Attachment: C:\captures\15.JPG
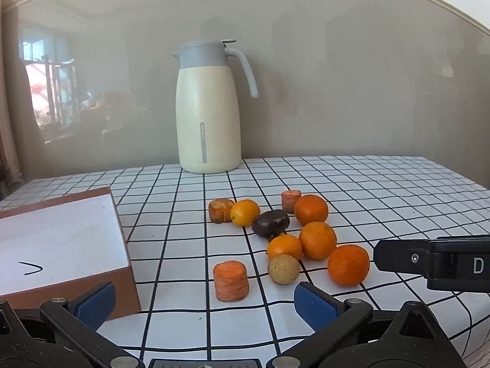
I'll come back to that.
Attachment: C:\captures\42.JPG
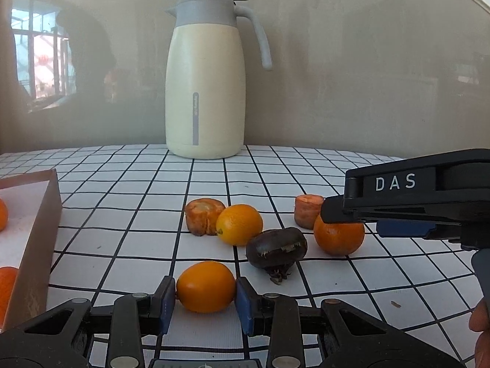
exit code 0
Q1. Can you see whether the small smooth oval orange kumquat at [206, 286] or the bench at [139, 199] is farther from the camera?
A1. Looking at the small smooth oval orange kumquat at [206, 286] and the bench at [139, 199], the one further back is the bench.

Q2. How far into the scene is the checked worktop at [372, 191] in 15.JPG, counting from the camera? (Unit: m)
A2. From the lens, the checked worktop at [372, 191] in 15.JPG is about 0.415 m away.

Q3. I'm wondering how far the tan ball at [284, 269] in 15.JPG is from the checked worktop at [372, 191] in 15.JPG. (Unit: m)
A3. Going straight from the checked worktop at [372, 191] in 15.JPG to the tan ball at [284, 269] in 15.JPG covers 0.306 m.

